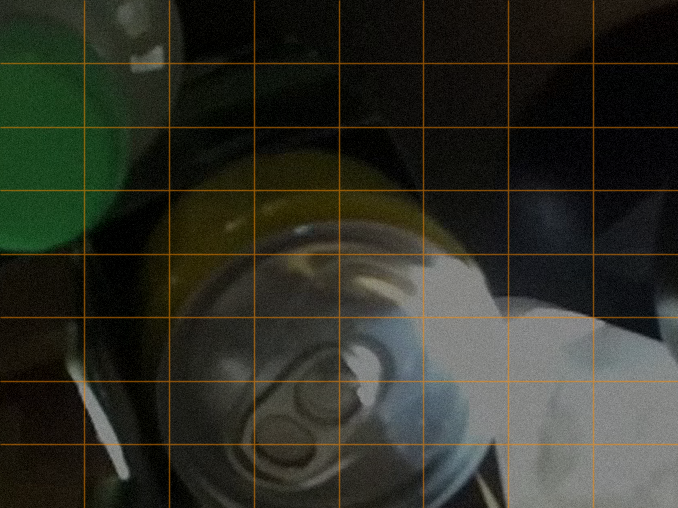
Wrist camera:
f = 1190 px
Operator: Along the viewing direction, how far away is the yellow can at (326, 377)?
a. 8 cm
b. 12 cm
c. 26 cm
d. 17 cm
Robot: d
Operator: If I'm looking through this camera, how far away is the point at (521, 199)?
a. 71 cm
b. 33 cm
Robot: b
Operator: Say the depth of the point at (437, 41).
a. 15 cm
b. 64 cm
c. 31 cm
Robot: c
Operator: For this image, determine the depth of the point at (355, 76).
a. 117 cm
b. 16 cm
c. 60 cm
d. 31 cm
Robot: d
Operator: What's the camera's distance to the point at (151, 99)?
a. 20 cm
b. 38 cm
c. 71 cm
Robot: a
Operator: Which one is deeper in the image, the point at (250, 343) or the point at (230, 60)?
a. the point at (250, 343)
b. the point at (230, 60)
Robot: b
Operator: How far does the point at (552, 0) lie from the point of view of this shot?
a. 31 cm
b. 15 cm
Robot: a
